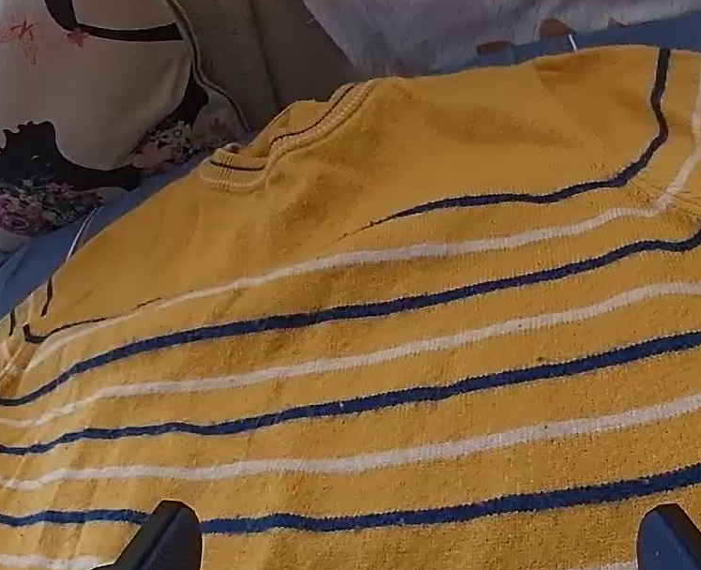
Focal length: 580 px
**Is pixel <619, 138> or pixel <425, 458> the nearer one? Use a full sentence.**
Out of pixel <619, 138> and pixel <425, 458>, closest to the camera is pixel <425, 458>.

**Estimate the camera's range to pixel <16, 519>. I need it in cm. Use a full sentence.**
Pixel <16, 519> lies at roughly 20.8 centimeters from the camera.

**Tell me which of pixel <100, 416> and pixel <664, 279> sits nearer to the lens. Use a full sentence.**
In this photo, of pixel <100, 416> and pixel <664, 279>, the one closer to the camera is pixel <664, 279>.

